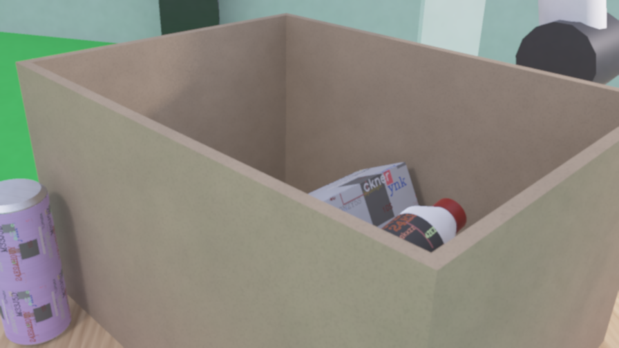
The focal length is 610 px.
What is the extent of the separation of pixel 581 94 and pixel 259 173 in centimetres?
28.9

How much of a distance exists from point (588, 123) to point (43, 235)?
434 mm

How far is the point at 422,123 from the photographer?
58.9 centimetres

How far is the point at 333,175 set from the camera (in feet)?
2.296

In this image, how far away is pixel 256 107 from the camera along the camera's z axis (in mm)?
688

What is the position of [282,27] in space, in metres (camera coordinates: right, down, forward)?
(-0.030, -0.162, 0.676)

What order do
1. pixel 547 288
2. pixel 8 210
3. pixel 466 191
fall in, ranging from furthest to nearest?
pixel 466 191, pixel 8 210, pixel 547 288

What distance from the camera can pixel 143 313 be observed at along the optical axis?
464 millimetres

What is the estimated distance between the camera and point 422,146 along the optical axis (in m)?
0.597

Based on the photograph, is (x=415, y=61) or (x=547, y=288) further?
(x=415, y=61)

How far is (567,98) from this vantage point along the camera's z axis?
1.583 ft

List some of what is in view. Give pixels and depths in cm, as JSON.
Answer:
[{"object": "can", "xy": [30, 266], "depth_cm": 48.0}]

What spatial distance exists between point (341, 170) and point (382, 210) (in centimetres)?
13.1

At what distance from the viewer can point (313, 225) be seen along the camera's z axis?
0.947 feet

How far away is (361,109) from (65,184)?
29.9cm

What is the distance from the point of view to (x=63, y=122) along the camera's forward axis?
46.1cm

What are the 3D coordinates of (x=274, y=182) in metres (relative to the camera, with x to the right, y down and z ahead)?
(-0.018, 0.004, 0.309)

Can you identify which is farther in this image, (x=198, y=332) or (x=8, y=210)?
(x=8, y=210)
